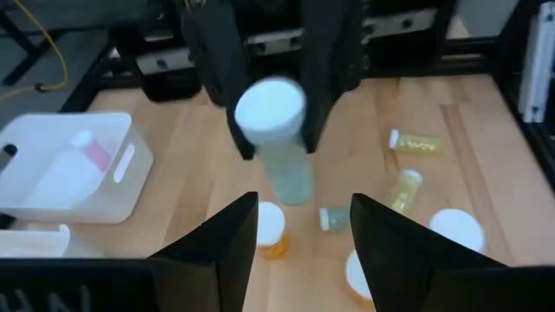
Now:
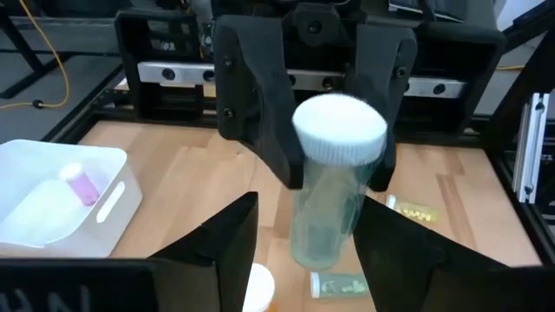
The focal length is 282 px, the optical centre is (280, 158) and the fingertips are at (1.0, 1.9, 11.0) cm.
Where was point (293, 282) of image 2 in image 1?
[304, 218]
